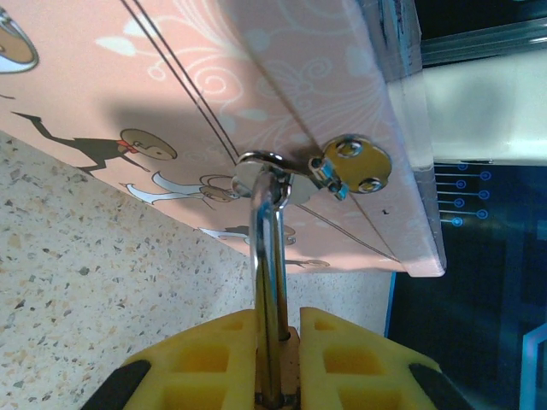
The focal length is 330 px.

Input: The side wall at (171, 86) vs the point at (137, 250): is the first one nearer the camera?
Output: Yes.
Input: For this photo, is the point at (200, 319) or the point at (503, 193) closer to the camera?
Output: The point at (200, 319).
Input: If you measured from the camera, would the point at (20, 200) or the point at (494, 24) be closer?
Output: The point at (20, 200).
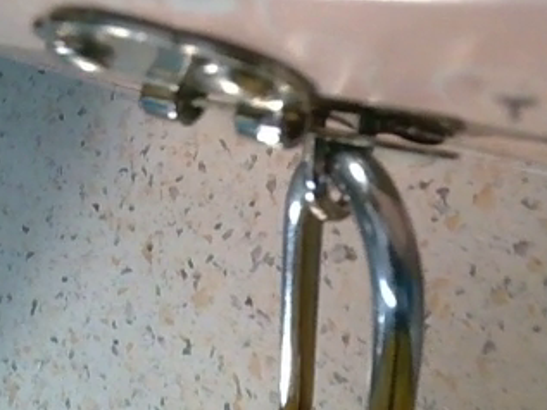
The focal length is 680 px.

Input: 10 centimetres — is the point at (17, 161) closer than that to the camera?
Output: No.
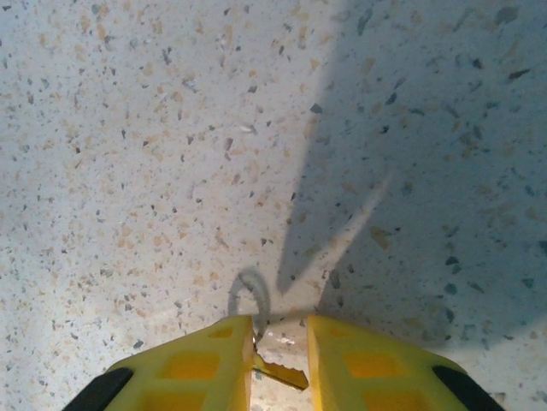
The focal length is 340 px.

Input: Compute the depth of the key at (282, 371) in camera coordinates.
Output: Roughly 10.0 centimetres.
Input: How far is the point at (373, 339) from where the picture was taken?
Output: Roughly 7.4 centimetres.
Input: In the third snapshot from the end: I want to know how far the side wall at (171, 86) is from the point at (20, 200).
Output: Roughly 8.8 centimetres.
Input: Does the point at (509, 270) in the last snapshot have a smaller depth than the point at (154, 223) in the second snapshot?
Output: Yes.
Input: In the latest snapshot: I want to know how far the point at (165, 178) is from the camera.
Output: Roughly 10.3 centimetres.
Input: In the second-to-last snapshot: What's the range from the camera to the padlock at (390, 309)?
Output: Roughly 6.0 centimetres.
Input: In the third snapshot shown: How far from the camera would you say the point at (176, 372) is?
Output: Roughly 7.2 centimetres.
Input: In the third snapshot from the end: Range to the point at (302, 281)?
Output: Roughly 29.4 centimetres.
